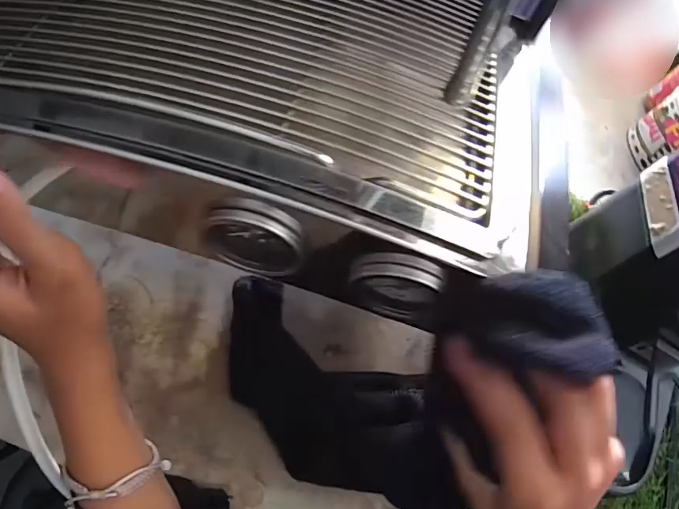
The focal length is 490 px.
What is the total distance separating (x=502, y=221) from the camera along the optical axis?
185mm

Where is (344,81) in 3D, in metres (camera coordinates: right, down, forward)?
(0.003, -0.072, 0.192)

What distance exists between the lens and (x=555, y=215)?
210 millimetres

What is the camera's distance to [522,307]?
161 mm

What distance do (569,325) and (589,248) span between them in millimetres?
184

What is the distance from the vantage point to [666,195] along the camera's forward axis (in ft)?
0.820

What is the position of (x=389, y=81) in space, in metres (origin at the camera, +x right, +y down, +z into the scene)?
(0.022, -0.074, 0.198)

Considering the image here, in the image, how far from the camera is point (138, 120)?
0.534 feet

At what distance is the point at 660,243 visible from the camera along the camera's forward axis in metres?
0.248

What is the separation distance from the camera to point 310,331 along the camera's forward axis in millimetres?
298

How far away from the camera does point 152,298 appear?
0.913 ft

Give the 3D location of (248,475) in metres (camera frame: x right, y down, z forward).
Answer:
(-0.051, 0.125, 0.254)

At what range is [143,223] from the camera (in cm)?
29.5
